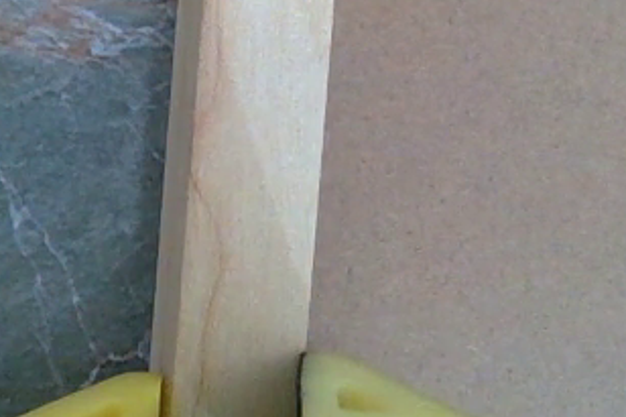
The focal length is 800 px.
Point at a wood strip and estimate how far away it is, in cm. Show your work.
Pixel: (253, 37)
Endpoints: (170, 99), (324, 112)
Span in the image = √((324 - 170)² + (112 - 99)²) = 155 px
Actual span ≈ 2.0 cm
Depth = focal length × actual span / span in the image = 800 × 2.0 / 155 = 10.3 cm
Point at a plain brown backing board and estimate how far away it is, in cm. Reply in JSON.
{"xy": [606, 200], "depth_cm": 12.0}
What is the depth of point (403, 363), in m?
0.110
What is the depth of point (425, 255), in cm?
11.1
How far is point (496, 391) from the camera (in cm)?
11.5
